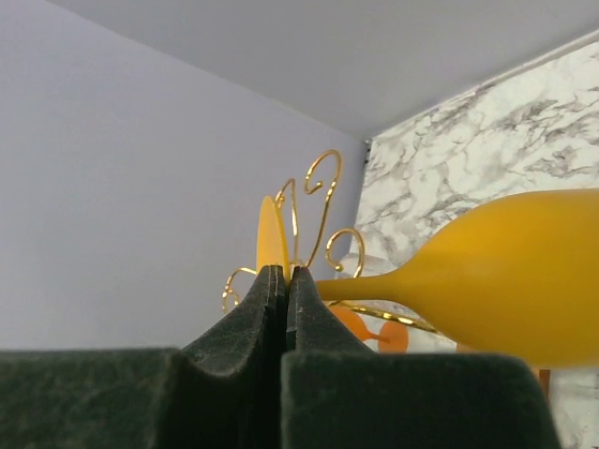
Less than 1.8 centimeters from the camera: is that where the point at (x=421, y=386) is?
no
